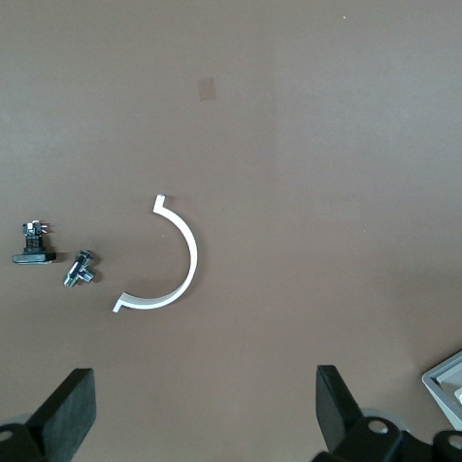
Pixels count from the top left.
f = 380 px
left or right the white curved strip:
left
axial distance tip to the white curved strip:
0.412 meters
